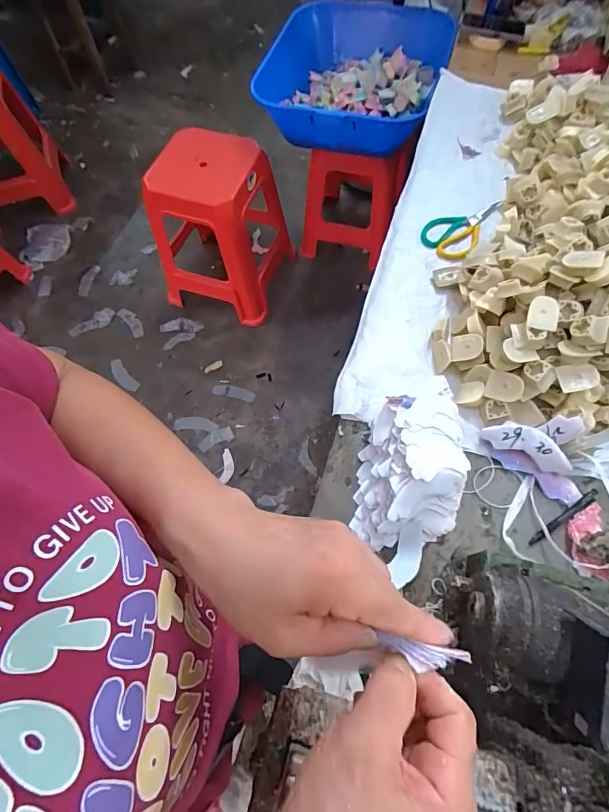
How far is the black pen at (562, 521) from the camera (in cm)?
58.2
